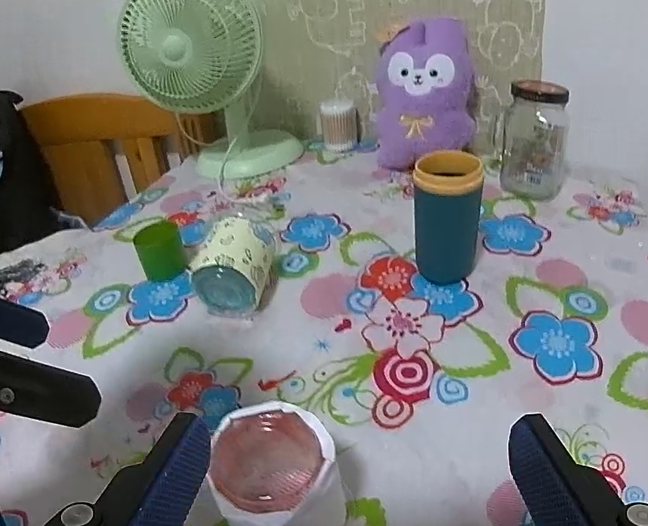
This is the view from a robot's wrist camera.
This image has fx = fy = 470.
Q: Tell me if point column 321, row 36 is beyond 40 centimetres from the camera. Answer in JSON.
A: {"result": true}
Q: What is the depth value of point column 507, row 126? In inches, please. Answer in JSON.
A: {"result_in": 20.6}
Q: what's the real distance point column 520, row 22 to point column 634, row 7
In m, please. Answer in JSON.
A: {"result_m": 0.173}
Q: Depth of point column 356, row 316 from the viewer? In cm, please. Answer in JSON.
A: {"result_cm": 39.5}
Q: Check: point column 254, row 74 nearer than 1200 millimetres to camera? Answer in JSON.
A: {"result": true}
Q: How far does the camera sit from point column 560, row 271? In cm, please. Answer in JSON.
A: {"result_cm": 41.8}
